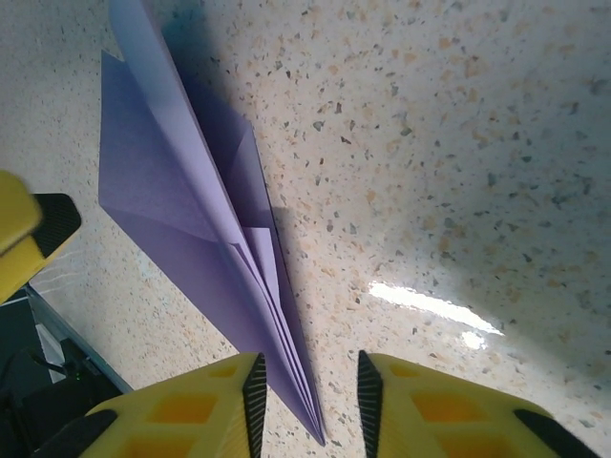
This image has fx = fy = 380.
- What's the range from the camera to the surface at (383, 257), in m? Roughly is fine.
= 0.12
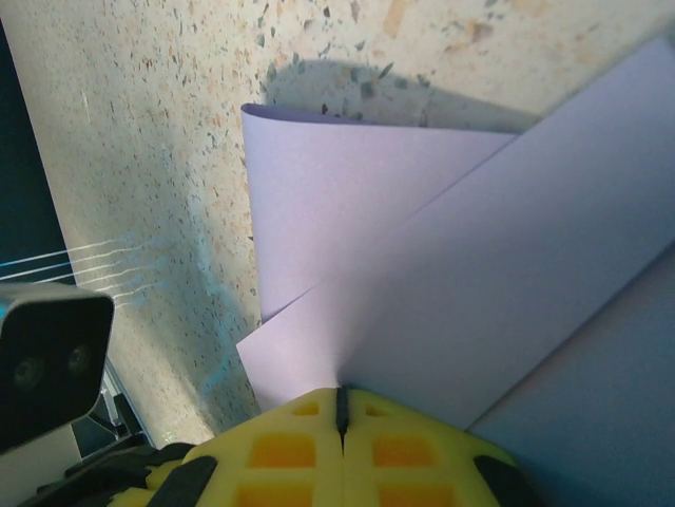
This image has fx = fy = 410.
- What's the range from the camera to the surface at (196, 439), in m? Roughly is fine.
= 0.24
